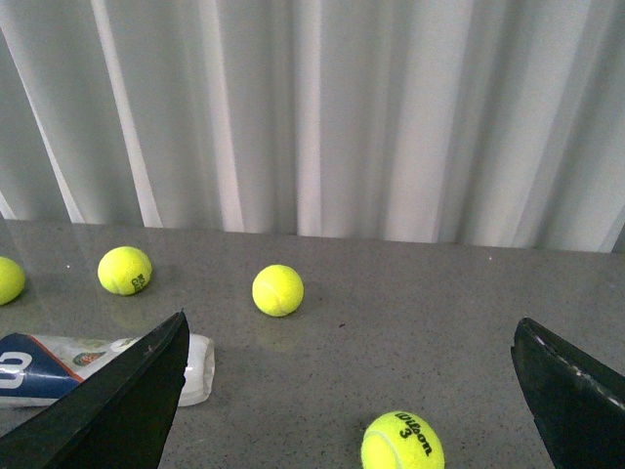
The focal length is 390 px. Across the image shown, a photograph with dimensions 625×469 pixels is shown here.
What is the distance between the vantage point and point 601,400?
72 millimetres

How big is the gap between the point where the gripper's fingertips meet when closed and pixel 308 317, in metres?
0.434

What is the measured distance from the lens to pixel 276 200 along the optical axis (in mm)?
715

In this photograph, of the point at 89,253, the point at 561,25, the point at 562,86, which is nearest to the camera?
the point at 561,25

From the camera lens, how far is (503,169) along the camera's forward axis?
64.1cm

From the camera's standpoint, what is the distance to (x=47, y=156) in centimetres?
67.7

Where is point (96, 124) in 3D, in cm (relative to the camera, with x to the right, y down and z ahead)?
(-36.8, -19.5, 65.4)

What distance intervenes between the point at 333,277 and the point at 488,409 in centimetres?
28.1

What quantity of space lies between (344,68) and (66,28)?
0.416 m

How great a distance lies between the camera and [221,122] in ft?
2.011

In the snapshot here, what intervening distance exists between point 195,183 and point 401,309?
42.8 centimetres

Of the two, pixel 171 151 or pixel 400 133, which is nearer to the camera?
pixel 400 133

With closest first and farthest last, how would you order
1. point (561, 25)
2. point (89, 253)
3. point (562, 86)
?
1. point (561, 25)
2. point (562, 86)
3. point (89, 253)

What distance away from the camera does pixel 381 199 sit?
69.5 cm

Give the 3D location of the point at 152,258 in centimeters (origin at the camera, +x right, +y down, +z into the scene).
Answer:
(-26.6, 3.2, 64.4)

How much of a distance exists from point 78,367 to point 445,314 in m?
0.438

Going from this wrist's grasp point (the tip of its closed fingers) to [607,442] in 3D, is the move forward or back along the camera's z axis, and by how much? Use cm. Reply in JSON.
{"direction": "back", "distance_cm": 2.9}

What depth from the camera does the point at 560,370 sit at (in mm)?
82

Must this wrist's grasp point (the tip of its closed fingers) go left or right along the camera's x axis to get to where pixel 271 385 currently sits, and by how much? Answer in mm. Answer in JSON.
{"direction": "left", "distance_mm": 53}

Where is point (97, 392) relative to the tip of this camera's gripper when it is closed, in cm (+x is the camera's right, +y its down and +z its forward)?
(-4.7, 0.5, -3.0)

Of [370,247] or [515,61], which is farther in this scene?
[370,247]

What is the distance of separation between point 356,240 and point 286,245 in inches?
5.02

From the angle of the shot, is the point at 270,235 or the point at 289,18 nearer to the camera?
the point at 289,18

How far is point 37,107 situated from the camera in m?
0.606

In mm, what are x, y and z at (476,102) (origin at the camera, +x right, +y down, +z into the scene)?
(254, -214, 603)

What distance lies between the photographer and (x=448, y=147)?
61.3 cm

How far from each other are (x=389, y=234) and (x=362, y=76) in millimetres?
281
